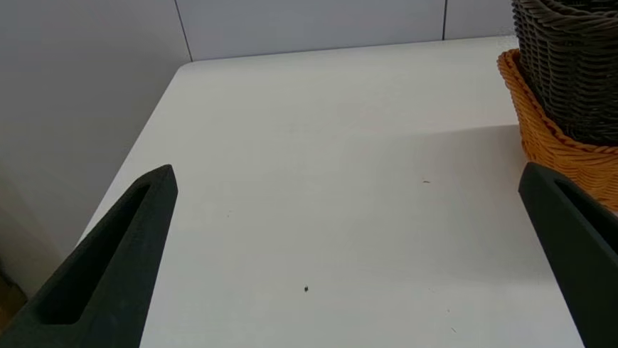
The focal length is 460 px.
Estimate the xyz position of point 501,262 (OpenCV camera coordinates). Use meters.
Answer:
(0.156, 0.072, 0.365)

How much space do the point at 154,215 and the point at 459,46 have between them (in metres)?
0.680

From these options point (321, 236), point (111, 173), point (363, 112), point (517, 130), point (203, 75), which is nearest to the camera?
point (321, 236)

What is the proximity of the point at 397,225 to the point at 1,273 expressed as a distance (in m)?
1.139

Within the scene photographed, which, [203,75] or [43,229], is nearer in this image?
[203,75]

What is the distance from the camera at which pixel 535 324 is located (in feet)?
1.039

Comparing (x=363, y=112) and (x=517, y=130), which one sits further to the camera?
(x=363, y=112)

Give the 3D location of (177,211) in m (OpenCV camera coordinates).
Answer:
(-0.129, 0.037, 0.455)

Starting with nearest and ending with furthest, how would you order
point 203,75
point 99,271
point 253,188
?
1. point 99,271
2. point 253,188
3. point 203,75

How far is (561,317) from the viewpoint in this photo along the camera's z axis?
1.046 ft

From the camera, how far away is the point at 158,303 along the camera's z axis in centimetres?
36.7

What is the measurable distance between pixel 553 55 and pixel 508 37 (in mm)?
434

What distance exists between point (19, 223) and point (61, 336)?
3.822 ft

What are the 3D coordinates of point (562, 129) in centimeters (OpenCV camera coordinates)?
(20.1, -3.5, 35.8)

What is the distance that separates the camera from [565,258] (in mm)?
100

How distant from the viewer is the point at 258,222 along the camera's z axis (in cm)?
43.1

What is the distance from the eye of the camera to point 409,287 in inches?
13.90

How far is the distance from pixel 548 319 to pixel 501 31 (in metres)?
0.525

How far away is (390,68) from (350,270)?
372mm

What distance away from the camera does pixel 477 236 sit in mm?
389

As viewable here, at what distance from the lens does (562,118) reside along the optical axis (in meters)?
0.351

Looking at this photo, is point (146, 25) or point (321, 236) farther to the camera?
point (146, 25)

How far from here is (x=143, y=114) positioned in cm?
81.4
